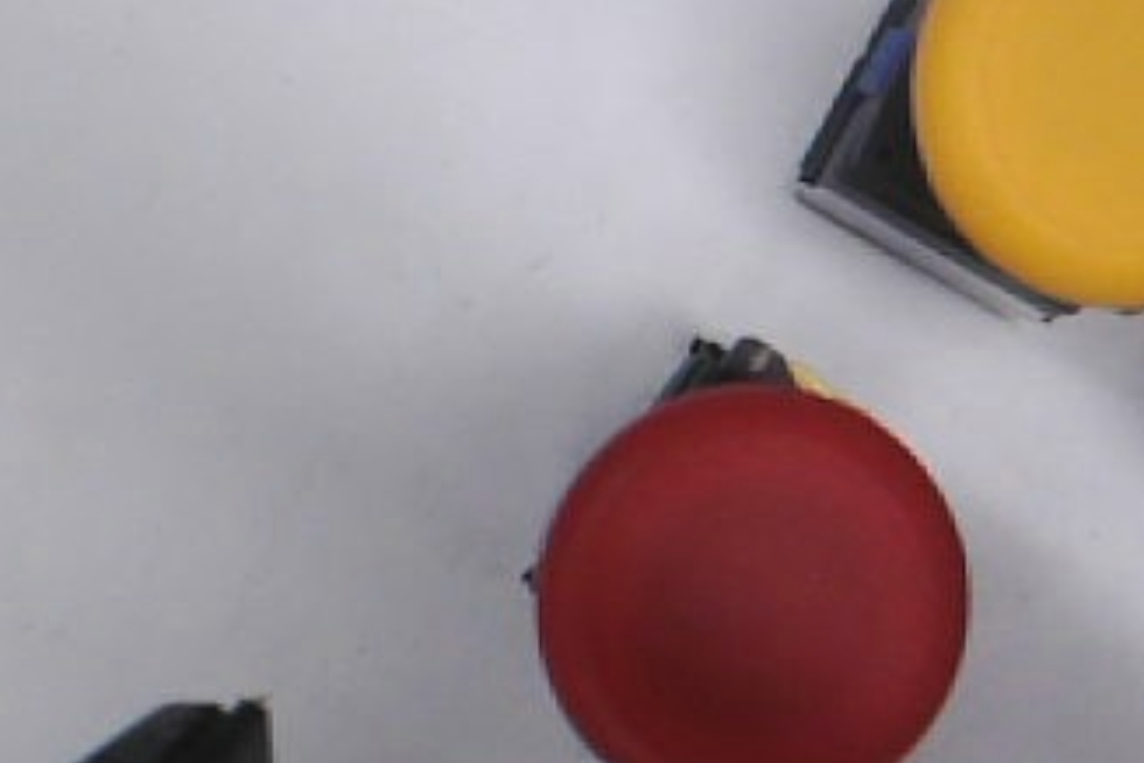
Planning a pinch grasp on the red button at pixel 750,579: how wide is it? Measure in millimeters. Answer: 37 mm.
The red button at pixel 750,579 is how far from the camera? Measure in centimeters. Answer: 14.9 cm.
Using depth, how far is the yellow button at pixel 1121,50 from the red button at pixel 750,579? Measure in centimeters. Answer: 5.6 cm.
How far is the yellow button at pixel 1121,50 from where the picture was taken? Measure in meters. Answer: 0.150 m.
